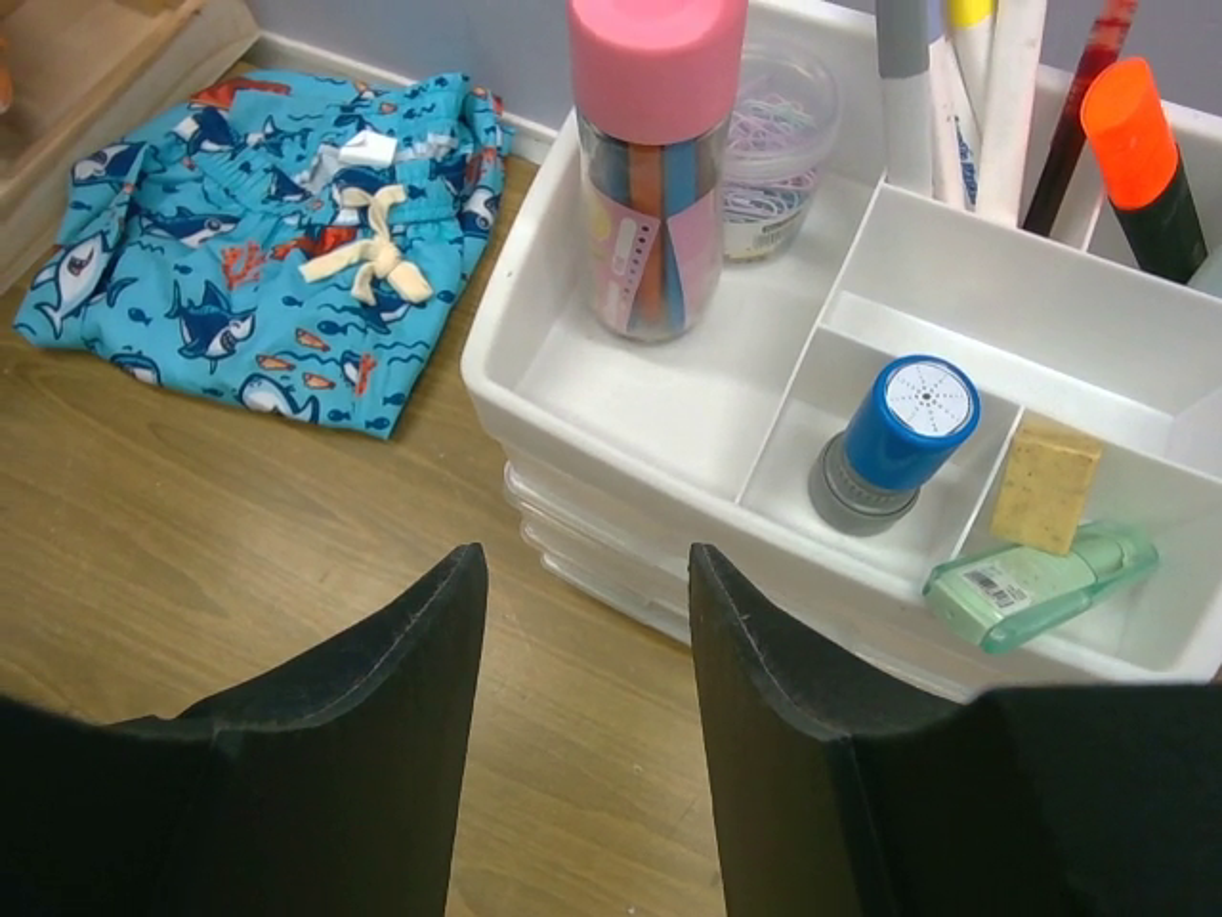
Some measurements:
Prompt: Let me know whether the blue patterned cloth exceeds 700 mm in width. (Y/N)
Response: N

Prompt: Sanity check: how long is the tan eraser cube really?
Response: It comes to about 35 mm.

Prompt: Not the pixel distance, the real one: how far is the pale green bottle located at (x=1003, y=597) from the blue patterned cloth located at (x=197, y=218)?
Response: Somewhere around 566 mm.

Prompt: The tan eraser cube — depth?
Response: Looks like 205 mm.

